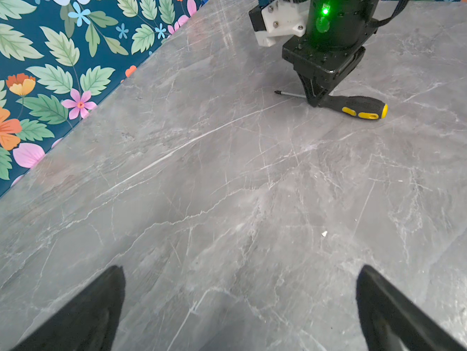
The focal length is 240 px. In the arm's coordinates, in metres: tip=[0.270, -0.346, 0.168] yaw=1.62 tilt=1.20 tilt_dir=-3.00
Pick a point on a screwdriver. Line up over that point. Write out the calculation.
Screwdriver: at (364, 107)
Spot straight below the gripper: (281, 328)
Error right in the picture ≈ 0.132 m
Error up in the picture ≈ 0.202 m
Picture right, in the arm's axes = (cos(yaw), sin(yaw)) = (cos(1.62), sin(1.62)) = (-0.049, 0.999)
Picture up, in the arm's axes = (-sin(yaw), cos(yaw)) = (-0.999, -0.049)
Move = error right × picture right + error up × picture up = 0.132 × (-0.049, 0.999) + 0.202 × (-0.999, -0.049) = (-0.208, 0.122) m
Goal = tip + move = (0.270, -0.346) + (-0.208, 0.122) = (0.062, -0.224) m
Length of the move = √((-0.208)² + 0.122²) = 0.241 m
Lined up already (within 0.02 m)? 0.241 ≥ 0.02, so no
